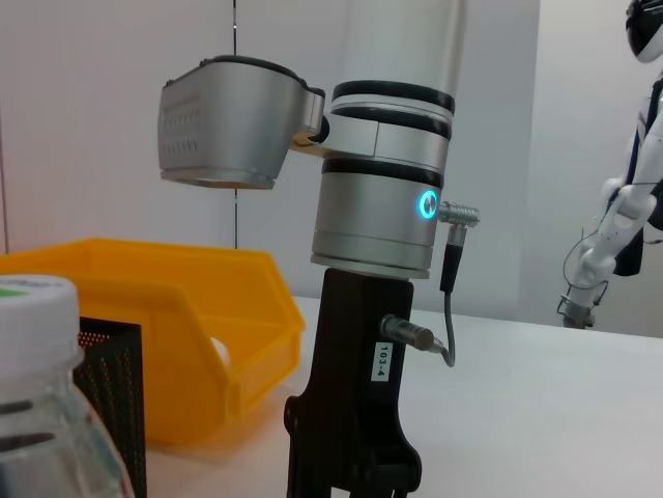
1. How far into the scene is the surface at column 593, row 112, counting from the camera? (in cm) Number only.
236.6
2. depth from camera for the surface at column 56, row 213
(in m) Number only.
0.596
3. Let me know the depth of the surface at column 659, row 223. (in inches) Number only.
76.7
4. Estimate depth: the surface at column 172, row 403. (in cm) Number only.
43.3
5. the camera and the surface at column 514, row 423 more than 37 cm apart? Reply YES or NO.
YES
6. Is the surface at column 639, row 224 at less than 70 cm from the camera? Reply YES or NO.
NO
